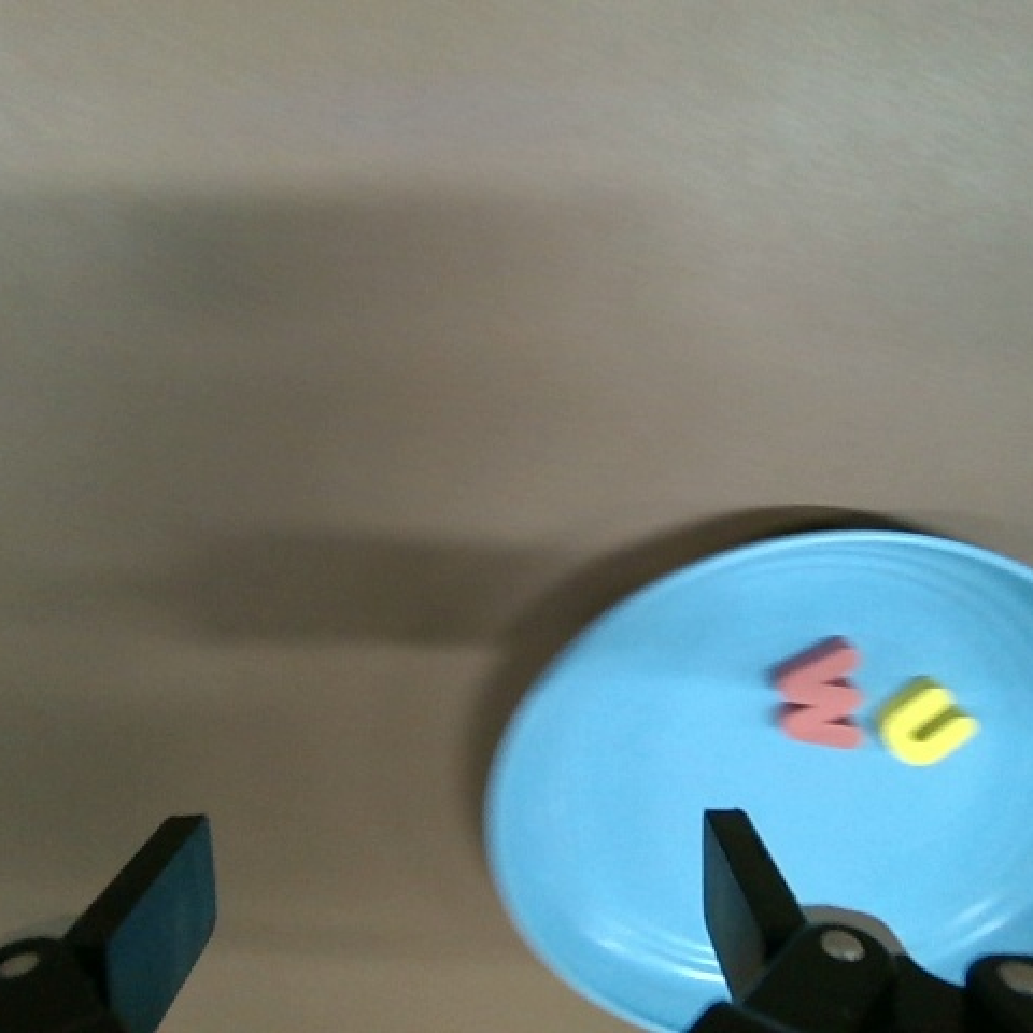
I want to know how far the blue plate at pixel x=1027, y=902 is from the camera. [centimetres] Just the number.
26.8
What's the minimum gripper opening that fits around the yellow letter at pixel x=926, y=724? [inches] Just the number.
1.0
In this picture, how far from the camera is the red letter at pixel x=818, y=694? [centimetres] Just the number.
24.9
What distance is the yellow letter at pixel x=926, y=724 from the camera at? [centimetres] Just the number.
25.6
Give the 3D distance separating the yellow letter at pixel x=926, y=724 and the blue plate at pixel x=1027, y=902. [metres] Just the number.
0.074
